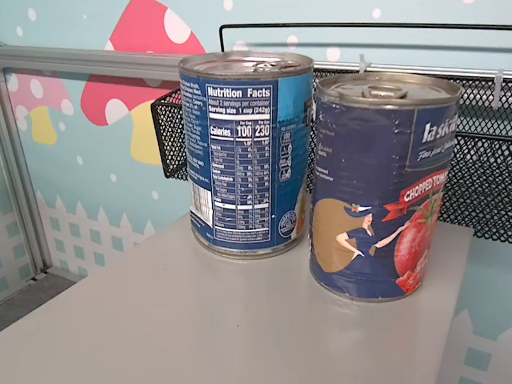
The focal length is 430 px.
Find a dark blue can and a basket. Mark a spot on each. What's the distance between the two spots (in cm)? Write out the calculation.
Dark blue can: at (386, 116), depth ≈ 20.0 cm
Basket: at (505, 118), depth ≈ 43.3 cm
Difference in the image plane ≈ 20.1 cm
Depth difference = 43.3 − 20.0 = 23.3 cm
Straight-line distance = √(difference in the image plane² + depth difference²) = √(20.1² + 23.3²) = 30.8 cm
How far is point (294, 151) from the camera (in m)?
0.27
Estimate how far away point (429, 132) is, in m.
0.21
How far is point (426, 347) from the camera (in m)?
0.22
